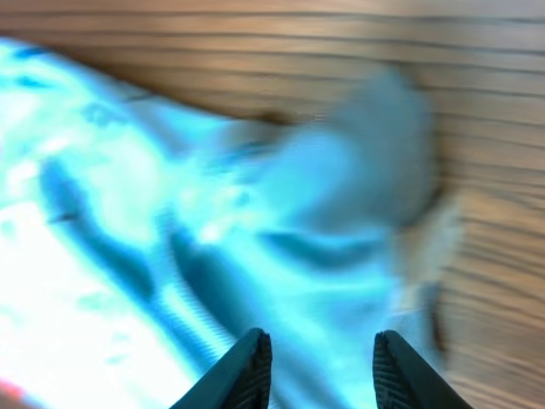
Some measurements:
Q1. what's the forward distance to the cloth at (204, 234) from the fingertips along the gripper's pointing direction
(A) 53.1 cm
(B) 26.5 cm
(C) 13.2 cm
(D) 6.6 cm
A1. D

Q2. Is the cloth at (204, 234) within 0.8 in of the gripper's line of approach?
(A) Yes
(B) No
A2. B

